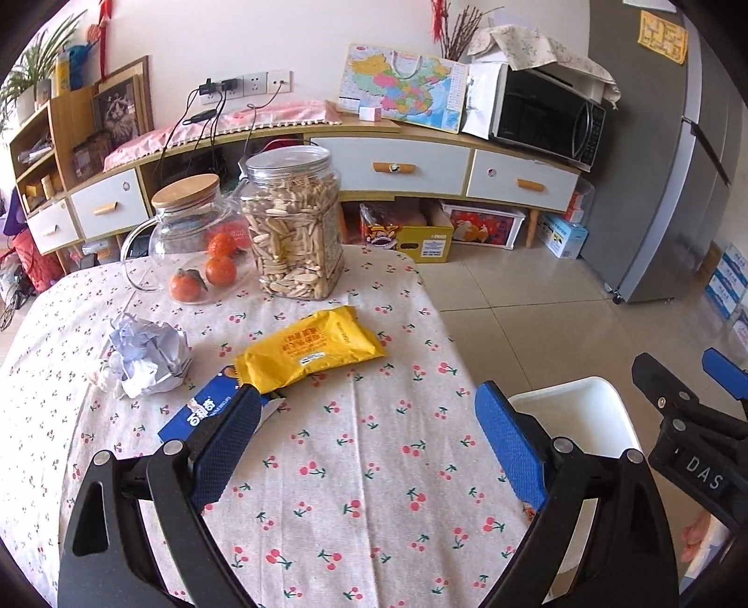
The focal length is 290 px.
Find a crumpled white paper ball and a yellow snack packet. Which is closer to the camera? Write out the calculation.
Crumpled white paper ball: pixel (147, 358), depth ≈ 19.7 cm
Yellow snack packet: pixel (311, 348), depth ≈ 25.4 cm
Compare the depths: 19.7 < 25.4
Closer: crumpled white paper ball
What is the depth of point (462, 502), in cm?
17.2
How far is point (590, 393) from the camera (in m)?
0.310
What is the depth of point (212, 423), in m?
0.079
